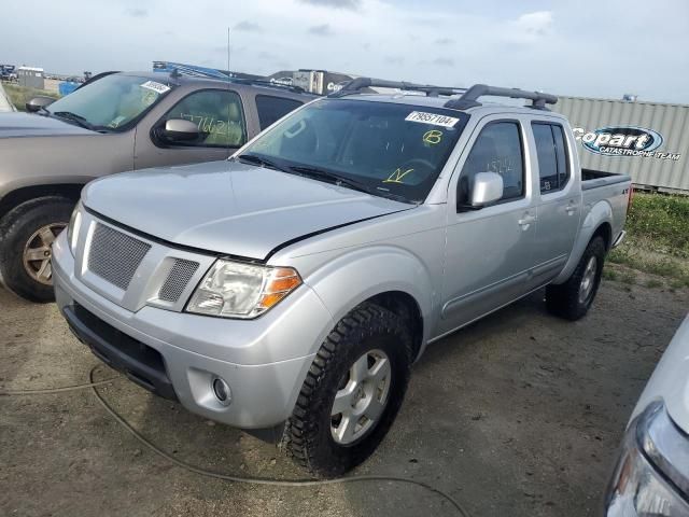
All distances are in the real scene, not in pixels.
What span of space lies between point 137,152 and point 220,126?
0.85 meters

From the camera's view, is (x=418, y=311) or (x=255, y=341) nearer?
(x=255, y=341)

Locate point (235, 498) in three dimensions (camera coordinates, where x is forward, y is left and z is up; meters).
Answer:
(2.49, 0.48, -1.05)

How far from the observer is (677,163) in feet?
59.1

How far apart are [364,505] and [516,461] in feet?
3.06

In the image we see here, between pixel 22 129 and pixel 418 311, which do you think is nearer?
pixel 418 311

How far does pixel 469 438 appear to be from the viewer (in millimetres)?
3125

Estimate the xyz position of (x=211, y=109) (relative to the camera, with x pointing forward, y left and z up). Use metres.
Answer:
(4.92, 1.15, 1.29)

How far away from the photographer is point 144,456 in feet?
8.84

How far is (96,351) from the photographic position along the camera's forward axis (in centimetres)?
256

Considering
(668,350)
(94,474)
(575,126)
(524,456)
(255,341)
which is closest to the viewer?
(668,350)

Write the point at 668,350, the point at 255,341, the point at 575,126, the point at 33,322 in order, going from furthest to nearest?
the point at 575,126
the point at 33,322
the point at 255,341
the point at 668,350

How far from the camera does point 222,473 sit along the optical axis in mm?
2637

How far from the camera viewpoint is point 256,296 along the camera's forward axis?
2.19 m

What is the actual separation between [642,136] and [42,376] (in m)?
19.3

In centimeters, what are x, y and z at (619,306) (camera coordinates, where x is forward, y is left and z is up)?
(594, -287, -50)

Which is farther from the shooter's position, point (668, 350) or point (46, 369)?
point (46, 369)

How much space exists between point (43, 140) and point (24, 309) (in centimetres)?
123

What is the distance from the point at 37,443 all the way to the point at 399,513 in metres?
1.73

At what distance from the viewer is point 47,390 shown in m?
3.14

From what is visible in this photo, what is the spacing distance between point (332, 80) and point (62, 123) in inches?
350

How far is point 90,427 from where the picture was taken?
9.42ft

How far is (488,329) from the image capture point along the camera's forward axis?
15.8ft
